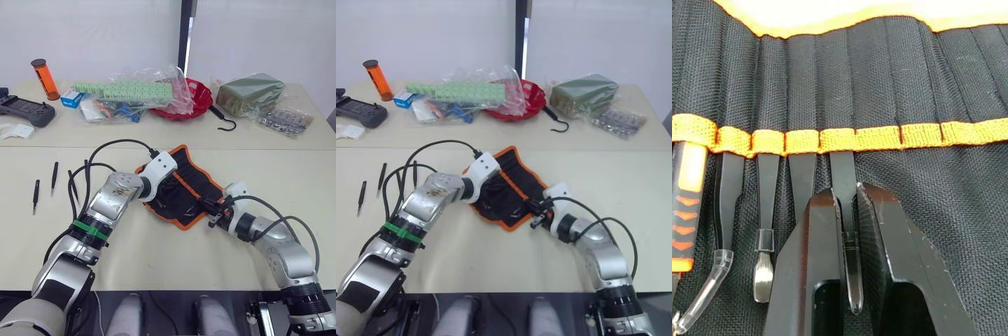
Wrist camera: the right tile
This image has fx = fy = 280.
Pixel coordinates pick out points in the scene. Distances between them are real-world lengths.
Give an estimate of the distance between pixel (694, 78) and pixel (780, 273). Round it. Looks like 3 inches.
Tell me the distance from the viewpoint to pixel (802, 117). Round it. 4 inches from the camera.
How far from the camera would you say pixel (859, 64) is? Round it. It's roughly 5 inches from the lens.
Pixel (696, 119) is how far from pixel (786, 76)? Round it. They're about 2 inches apart.
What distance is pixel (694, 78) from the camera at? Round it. 4 inches from the camera.
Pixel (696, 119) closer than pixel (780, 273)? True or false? false
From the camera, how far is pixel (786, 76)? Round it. It's roughly 5 inches from the lens.
